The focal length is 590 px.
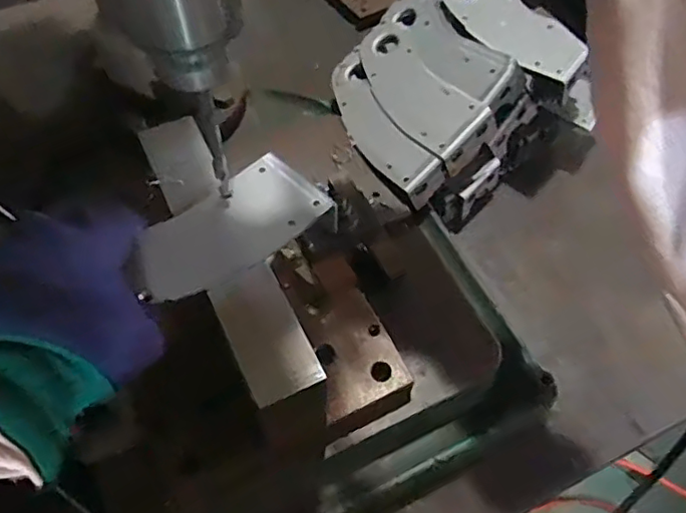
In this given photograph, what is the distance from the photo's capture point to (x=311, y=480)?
0.446 meters

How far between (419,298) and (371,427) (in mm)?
117

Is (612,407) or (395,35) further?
(395,35)

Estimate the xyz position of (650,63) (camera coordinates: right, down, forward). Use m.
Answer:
(0.124, -0.078, 0.237)

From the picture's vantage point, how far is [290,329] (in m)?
0.331

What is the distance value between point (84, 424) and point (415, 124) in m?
0.364

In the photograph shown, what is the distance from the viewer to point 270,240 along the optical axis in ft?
1.182

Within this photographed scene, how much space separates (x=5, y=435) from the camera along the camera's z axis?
0.818 feet

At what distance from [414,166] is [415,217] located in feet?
0.149

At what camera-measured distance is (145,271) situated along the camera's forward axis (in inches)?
13.51

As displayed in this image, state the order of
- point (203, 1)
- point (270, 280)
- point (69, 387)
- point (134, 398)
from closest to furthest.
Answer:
point (203, 1) → point (69, 387) → point (270, 280) → point (134, 398)

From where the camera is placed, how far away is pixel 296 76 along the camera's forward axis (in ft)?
2.583

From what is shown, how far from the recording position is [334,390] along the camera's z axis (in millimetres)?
411

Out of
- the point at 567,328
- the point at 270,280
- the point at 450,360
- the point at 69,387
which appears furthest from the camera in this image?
the point at 567,328

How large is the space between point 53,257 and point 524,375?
13.69 inches

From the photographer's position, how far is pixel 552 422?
0.491 metres

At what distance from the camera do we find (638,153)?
0.250 m

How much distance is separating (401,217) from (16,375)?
33.6cm

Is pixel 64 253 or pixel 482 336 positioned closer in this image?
pixel 64 253

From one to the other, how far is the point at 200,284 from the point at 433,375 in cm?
19.6

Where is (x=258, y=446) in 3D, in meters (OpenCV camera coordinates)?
(-0.064, 0.144, 0.446)

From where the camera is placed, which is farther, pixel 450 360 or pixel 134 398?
pixel 450 360

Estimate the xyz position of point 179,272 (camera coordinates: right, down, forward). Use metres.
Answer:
(-0.096, 0.009, 0.345)
